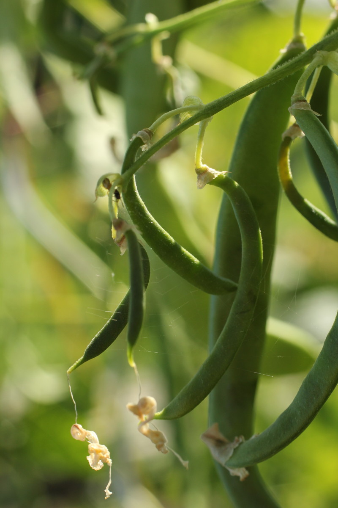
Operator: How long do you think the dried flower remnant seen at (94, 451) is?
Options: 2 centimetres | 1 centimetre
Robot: 2 centimetres
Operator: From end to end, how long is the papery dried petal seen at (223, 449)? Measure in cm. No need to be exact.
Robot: 2 centimetres.
